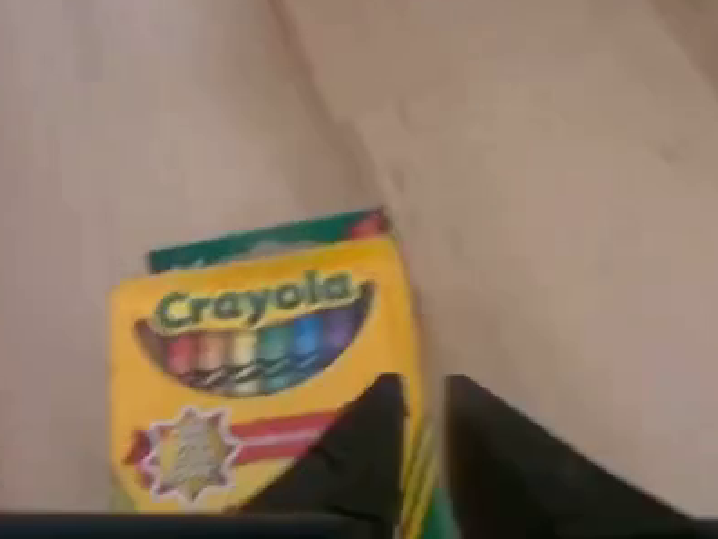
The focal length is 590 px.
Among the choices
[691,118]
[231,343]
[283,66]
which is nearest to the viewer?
[231,343]

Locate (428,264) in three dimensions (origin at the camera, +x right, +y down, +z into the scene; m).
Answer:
(0.020, -0.001, 0.170)

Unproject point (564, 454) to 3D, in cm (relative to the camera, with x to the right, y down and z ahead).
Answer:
(2.5, 2.3, 7.1)

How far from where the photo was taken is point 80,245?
0.610ft

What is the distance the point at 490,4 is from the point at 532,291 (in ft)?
0.34

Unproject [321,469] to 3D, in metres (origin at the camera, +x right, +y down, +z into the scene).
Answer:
(-0.004, 0.023, 0.067)

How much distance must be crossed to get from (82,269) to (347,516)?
0.15 meters

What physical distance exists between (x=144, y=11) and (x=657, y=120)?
0.18 meters

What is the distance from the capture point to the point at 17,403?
0.17 m

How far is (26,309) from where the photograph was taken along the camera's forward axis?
180 mm

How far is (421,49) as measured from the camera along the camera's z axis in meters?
0.20

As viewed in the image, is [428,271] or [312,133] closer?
[428,271]

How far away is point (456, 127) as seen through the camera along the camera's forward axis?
0.19 metres

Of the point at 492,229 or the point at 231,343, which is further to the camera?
the point at 492,229

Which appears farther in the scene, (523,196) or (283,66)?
(283,66)

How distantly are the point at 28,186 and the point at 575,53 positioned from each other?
0.607ft

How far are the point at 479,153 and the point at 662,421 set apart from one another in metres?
0.09

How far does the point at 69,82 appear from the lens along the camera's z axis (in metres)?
0.21

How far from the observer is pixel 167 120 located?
7.89 inches

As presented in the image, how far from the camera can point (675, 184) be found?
0.561 feet

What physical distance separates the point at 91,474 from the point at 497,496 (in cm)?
12.8

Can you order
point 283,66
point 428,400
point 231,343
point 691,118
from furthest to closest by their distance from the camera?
point 283,66 → point 691,118 → point 428,400 → point 231,343

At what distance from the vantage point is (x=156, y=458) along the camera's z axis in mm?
126
